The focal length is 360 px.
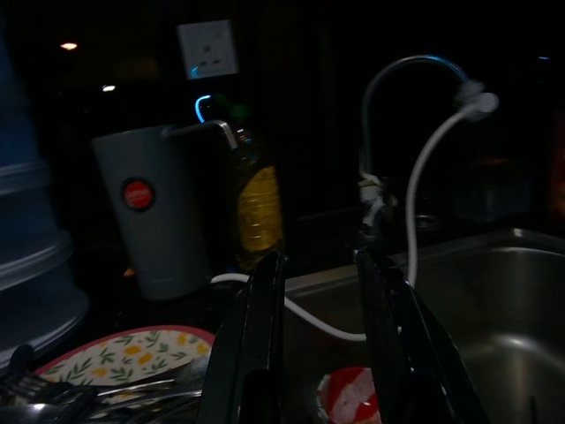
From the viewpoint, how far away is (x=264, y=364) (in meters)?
0.066

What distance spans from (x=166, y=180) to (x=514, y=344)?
630mm

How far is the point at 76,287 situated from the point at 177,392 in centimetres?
33.0

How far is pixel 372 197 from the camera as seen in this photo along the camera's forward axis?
59.7cm

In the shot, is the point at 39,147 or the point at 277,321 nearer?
the point at 277,321

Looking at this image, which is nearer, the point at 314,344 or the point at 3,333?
the point at 3,333

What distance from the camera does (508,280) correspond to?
612 mm

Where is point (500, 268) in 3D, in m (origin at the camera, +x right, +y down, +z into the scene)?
(0.366, 0.097, 0.614)

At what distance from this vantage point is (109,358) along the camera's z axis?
357 millimetres

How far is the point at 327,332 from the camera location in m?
0.538

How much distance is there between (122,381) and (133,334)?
0.070 meters

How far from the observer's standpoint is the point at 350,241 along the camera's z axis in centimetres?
63.6

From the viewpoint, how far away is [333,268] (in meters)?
0.569

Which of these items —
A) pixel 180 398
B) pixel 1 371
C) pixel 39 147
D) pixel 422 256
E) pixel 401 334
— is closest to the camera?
pixel 401 334

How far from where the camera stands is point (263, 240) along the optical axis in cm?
57.5

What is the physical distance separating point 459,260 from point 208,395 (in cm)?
62.4

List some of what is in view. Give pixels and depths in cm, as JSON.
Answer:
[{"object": "white wall socket", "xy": [208, 49], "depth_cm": 55.3}]

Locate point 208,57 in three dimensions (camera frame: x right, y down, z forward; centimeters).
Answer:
(-12.0, -23.9, 55.3)
